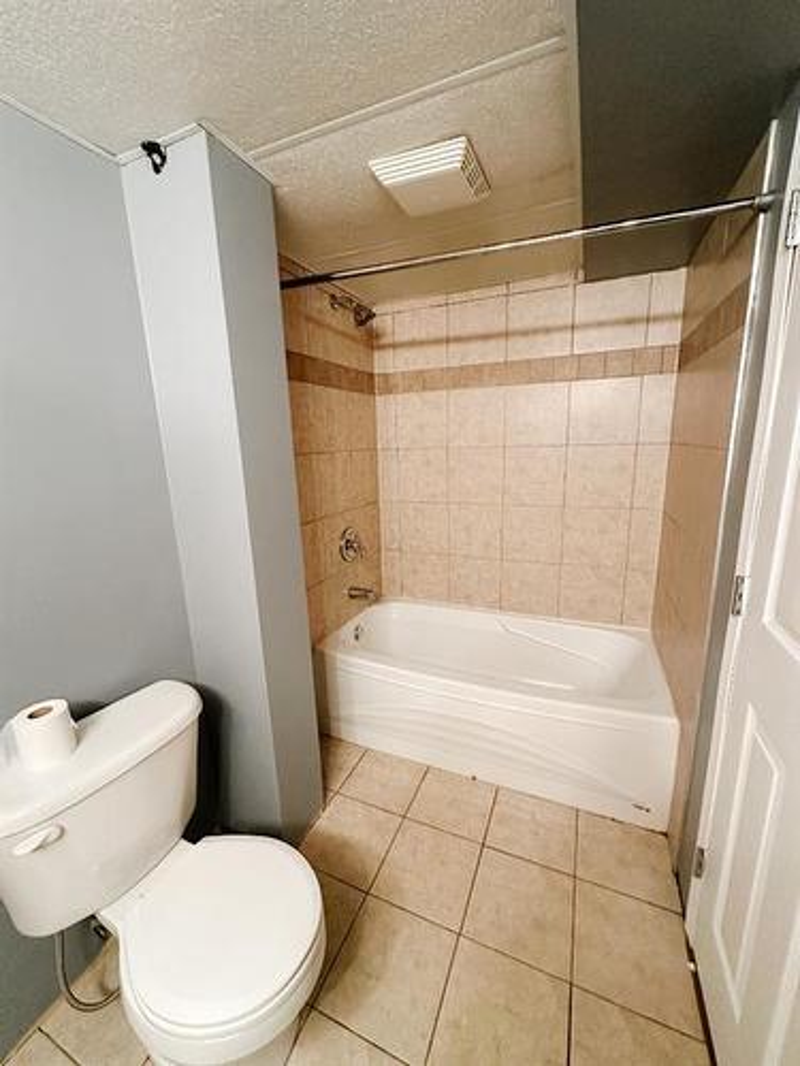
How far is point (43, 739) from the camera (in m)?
0.853
